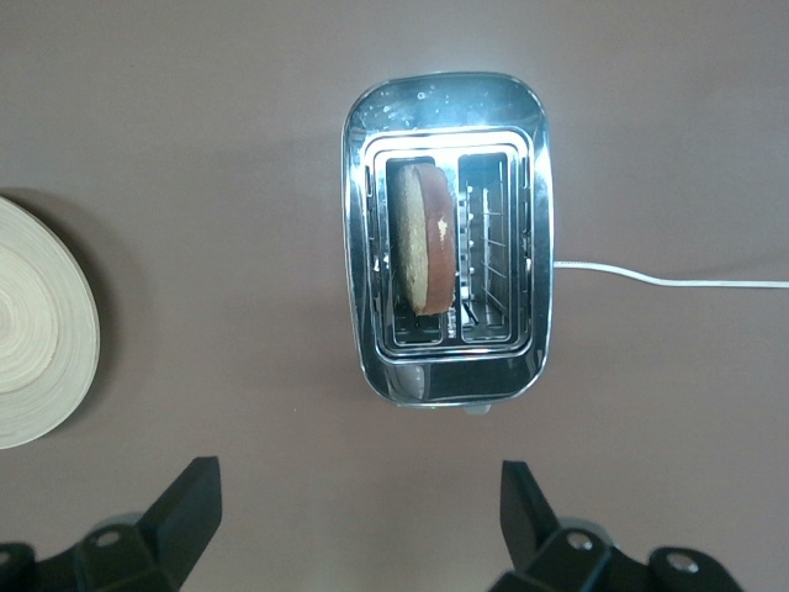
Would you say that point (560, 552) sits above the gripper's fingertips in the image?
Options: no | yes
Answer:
no
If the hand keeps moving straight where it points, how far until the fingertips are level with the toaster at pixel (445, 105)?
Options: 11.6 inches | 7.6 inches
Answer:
7.6 inches
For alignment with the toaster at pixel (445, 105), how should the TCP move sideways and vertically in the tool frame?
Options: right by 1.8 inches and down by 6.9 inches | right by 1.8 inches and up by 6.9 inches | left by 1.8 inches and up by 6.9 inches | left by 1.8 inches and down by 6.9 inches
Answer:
right by 1.8 inches and up by 6.9 inches
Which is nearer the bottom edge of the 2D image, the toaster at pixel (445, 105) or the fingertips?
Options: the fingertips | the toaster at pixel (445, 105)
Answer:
the fingertips
